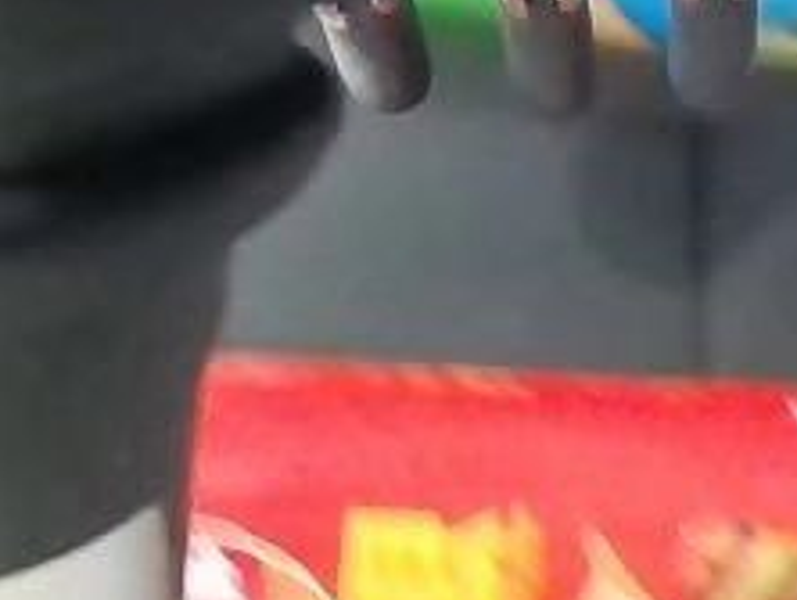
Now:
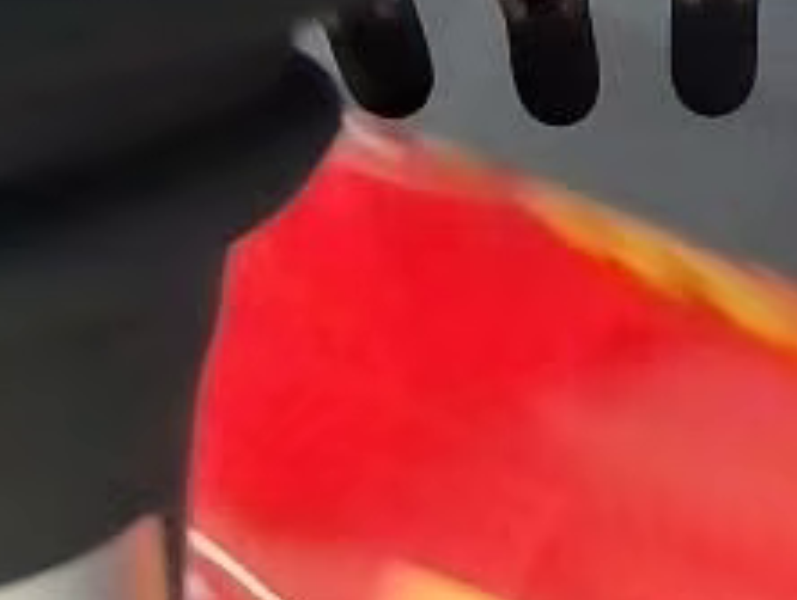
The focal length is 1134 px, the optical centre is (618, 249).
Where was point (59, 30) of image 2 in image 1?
on the gripper
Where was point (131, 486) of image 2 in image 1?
on the gripper
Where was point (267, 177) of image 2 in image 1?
on the gripper
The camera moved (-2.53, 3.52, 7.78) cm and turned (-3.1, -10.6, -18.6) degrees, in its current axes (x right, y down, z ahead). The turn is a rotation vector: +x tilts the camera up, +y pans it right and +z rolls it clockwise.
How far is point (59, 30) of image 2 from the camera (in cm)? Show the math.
Match in image 1: it moves with the camera, so can't triangulate
Estimated depth: about 5.0 cm
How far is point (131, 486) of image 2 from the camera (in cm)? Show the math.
Match in image 1: it moves with the camera, so can't triangulate
Estimated depth: about 6.5 cm
